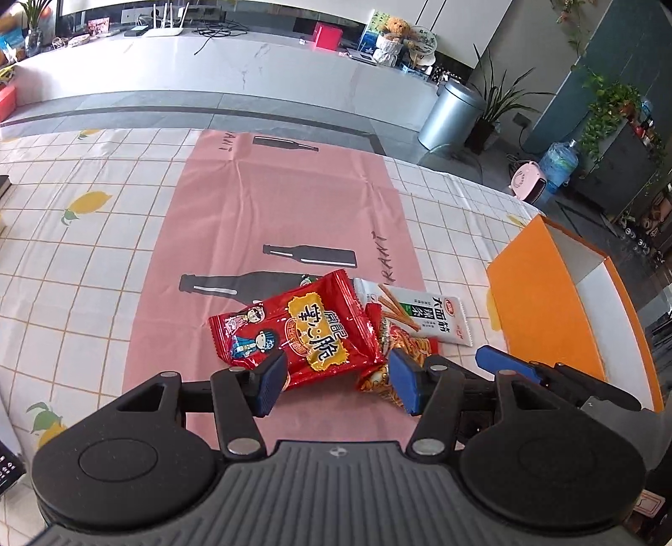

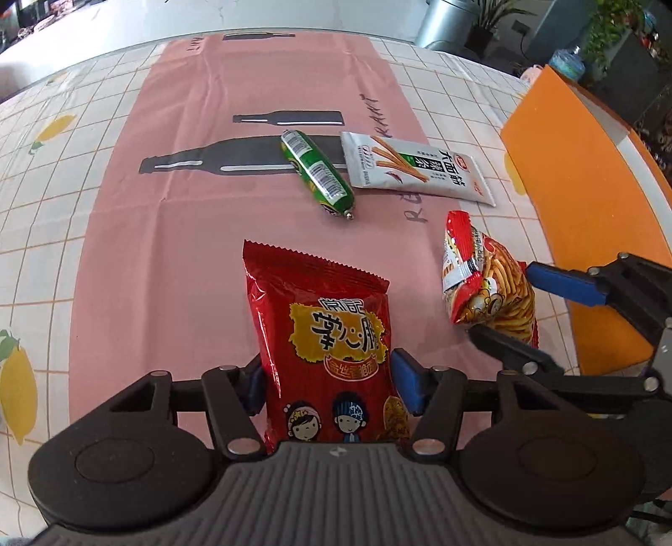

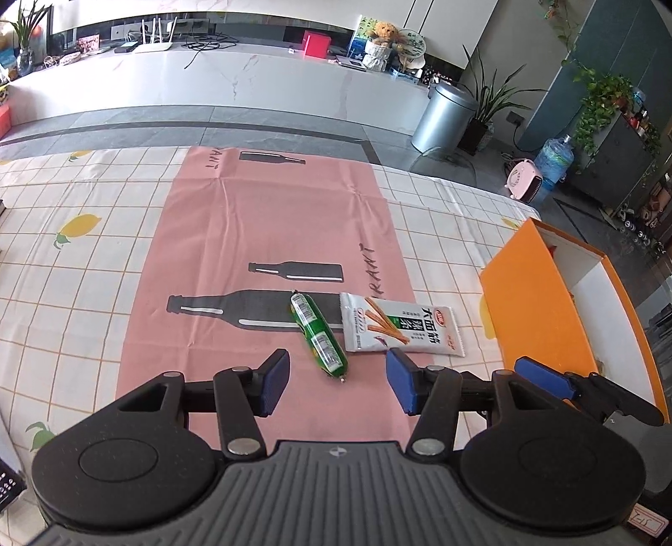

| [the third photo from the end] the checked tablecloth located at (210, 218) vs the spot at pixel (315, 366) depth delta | 9.5 centimeters |
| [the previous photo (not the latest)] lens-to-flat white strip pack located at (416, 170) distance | 23.6 centimeters |
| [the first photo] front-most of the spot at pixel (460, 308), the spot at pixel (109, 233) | the spot at pixel (109, 233) |
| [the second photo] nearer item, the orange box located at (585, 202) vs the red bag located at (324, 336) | the red bag |
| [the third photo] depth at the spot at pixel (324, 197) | 41.2 centimeters |
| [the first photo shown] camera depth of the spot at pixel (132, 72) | 107.8 centimeters |
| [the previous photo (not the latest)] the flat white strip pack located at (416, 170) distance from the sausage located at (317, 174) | 8.5 centimeters |
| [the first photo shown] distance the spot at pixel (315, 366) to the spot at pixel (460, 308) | 20.5 centimeters |
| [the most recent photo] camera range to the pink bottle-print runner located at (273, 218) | 36.1 centimeters |
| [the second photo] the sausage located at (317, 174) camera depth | 20.3 centimeters |
